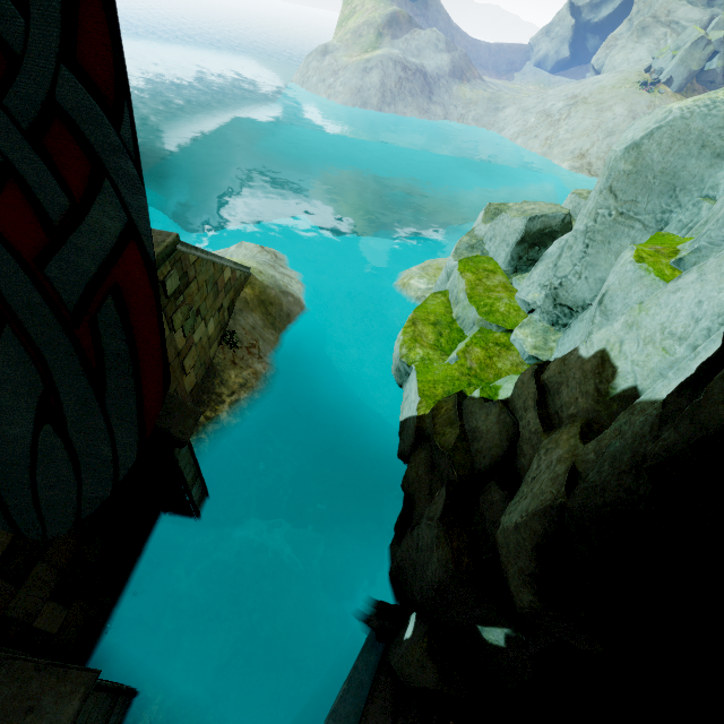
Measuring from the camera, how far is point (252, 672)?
6.64m

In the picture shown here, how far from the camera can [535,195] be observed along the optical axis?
3334 cm

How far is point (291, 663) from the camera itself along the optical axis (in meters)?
6.84

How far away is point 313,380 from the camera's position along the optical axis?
11.6 meters

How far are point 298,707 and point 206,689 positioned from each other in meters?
1.63

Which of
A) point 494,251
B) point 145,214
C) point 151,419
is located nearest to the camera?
point 145,214

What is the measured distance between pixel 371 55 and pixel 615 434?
51.1 m

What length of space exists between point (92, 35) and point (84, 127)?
0.31 meters

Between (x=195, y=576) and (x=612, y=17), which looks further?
(x=612, y=17)

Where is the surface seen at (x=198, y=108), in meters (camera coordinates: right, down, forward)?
(-23.11, -35.91, 51.19)

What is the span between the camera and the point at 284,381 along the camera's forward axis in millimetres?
11227

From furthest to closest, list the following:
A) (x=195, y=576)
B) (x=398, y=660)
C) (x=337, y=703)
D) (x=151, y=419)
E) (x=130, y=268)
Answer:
(x=195, y=576), (x=337, y=703), (x=398, y=660), (x=151, y=419), (x=130, y=268)

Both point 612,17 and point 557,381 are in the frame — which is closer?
point 557,381

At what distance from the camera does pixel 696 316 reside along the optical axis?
3223 millimetres

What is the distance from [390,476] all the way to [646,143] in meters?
8.88

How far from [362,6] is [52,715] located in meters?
71.8

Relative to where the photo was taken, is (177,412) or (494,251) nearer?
(177,412)

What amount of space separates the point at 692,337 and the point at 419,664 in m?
5.35

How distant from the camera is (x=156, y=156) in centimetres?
3650

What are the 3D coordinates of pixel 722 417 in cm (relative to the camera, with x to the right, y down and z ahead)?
(152, 24, 152)

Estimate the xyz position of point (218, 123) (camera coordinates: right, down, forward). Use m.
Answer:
(-17.29, -28.78, 43.75)

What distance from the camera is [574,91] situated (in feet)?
122

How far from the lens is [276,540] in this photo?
27.2 feet
